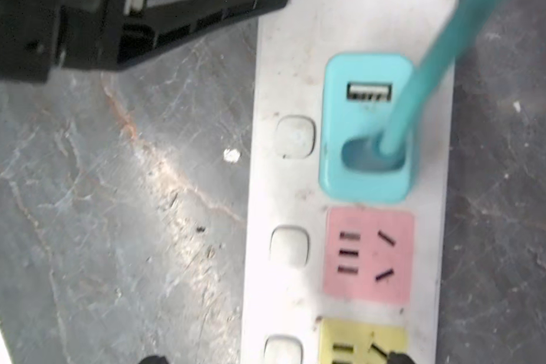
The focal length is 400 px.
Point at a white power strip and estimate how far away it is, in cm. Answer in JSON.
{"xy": [285, 187], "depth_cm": 16.0}
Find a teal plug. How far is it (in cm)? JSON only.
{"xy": [367, 127], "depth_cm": 11.1}
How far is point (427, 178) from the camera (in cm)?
15.3
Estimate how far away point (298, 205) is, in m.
0.160
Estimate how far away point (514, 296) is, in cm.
17.7
